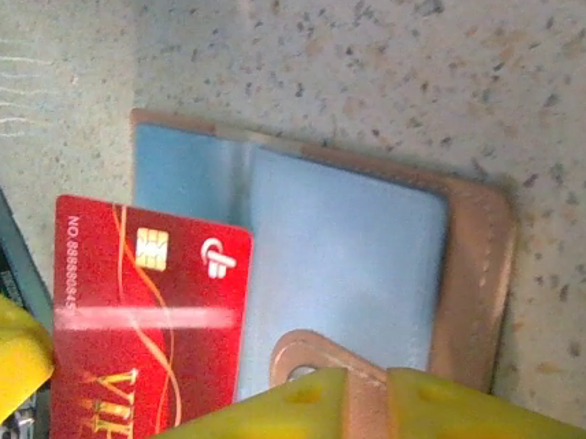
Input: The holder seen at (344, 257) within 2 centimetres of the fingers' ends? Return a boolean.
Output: false
